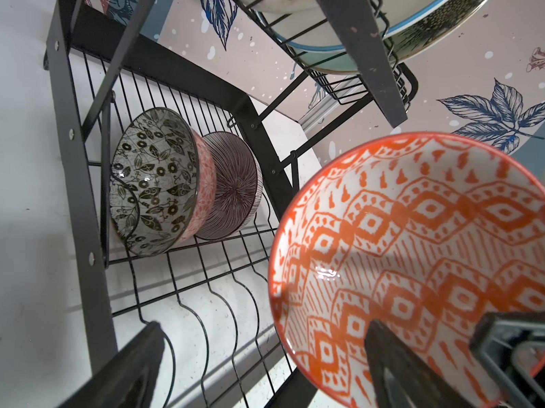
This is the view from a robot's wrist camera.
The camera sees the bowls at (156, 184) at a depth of 23.7 cm.
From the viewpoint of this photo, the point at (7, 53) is 21.4 cm away.
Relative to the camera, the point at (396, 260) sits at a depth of 13.6 cm.
